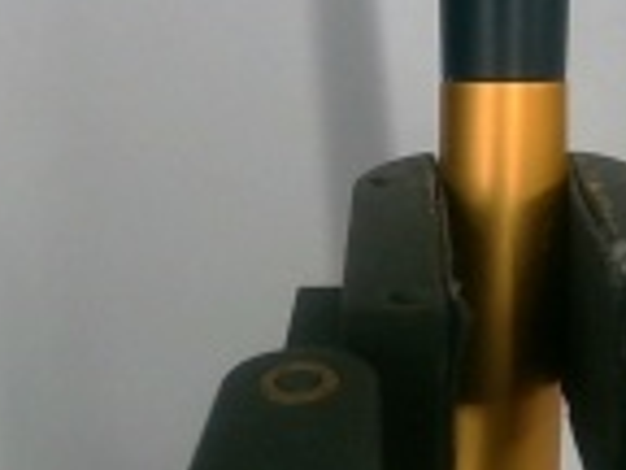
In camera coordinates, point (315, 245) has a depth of 17.1 cm.
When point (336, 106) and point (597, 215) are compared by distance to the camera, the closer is point (597, 215).
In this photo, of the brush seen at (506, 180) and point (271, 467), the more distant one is the brush seen at (506, 180).
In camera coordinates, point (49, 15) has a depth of 18.7 cm.
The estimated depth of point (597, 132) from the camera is 16.6 cm.
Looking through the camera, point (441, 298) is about 7.5 cm away.
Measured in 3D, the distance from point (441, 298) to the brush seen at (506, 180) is 1.7 cm.
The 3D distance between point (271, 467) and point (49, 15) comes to 14.4 cm.
